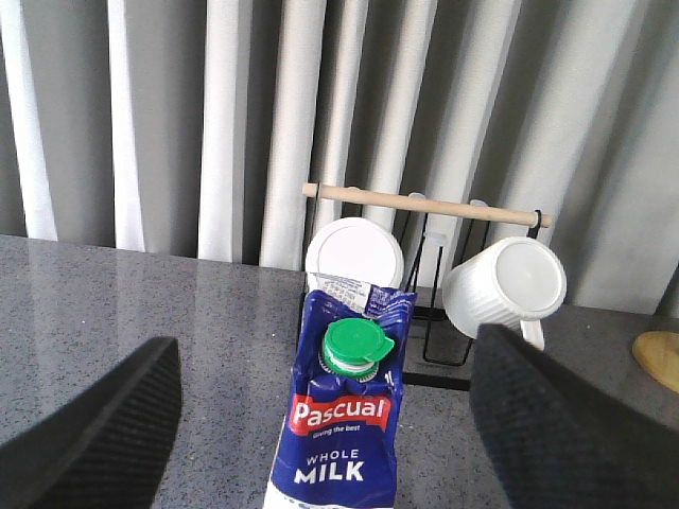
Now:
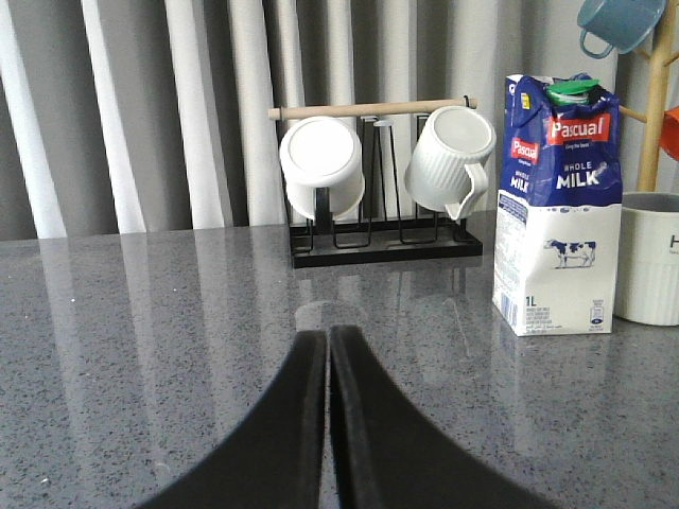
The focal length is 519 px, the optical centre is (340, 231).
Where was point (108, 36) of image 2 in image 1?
[133, 36]
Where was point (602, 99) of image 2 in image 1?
out of view
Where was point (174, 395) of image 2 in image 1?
out of view
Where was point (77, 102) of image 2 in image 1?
[88, 97]
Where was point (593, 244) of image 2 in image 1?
out of view
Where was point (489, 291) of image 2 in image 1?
hidden
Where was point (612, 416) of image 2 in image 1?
out of view
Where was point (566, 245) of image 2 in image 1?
out of view
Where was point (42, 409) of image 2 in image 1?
out of view
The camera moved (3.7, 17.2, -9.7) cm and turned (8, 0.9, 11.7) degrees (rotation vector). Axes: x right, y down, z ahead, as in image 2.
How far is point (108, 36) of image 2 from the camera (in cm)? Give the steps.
In image 1: (133, 36)
Lens distortion: small
Without the rotation = (133, 36) rotated by (-8, -0.9, -11.7) degrees = (104, 158)
Shift in y = 158 - 36 = 122 px
Pixels from centre = 158 - 231 = -73 px
Depth = (focal length · move down - pixels from centre · move ahead) / shift = (519 · 17.2 - (-73) · (-9.7)) / 122 = (8926.8 - 708.1) / 122 = 8218.7 / 122 = 67.4 cm
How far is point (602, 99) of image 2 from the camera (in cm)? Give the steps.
In image 1: out of view, so can't triangulate
Depth ≈ 36.7 cm
